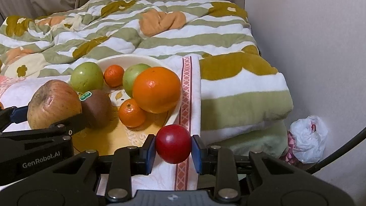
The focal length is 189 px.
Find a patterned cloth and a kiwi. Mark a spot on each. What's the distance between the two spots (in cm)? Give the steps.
Patterned cloth: at (187, 90), depth ≈ 28.6 cm
Kiwi: at (96, 108), depth ≈ 23.1 cm
Offset across the image ≈ 12.3 cm
Depth offset = 28.6 − 23.1 = 5.5 cm
Total distance = √(offset across the image² + depth offset²) = √(12.3² + 5.5²) = 13.5 cm
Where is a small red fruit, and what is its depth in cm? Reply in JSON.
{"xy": [173, 144], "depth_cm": 13.3}
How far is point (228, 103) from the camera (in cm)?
41.6
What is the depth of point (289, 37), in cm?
65.3
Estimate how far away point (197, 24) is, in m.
0.808
